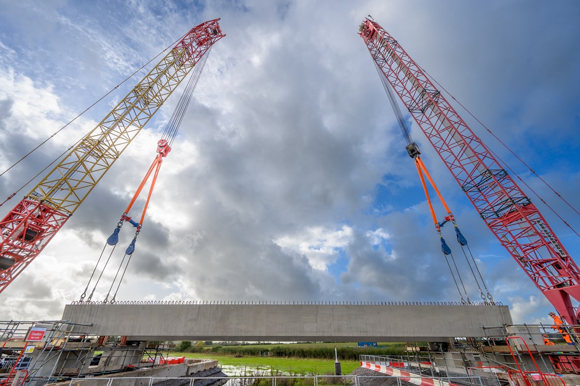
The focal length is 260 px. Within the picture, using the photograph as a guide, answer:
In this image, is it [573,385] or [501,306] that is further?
[501,306]

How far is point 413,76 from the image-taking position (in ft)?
102

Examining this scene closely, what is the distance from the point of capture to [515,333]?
15383mm

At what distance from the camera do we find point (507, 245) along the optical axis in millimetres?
25578

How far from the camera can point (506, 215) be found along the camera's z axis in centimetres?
2547

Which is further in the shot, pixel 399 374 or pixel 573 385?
pixel 399 374

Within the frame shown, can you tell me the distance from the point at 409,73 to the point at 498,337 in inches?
1103

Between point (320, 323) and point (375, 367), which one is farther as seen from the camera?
point (375, 367)

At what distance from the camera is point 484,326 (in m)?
16.5

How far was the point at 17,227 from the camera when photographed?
22234 millimetres

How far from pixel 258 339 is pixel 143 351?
1085 centimetres

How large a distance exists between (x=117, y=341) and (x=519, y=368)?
25879 mm

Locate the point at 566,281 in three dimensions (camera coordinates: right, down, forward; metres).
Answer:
(23.26, 7.45, 21.92)

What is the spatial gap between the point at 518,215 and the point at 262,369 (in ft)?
128

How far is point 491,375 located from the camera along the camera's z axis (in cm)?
1466

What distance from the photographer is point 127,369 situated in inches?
754

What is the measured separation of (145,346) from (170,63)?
31.2m

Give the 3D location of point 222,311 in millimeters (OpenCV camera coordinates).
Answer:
(-4273, 7556, 16594)

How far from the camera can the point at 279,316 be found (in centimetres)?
1631

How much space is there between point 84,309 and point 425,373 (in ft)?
81.7

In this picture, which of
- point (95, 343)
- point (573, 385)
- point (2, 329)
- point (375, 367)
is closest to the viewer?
point (573, 385)

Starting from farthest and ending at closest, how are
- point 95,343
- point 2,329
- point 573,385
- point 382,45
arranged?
point 382,45, point 95,343, point 2,329, point 573,385

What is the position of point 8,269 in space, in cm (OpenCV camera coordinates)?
(-2443, 664, 2256)
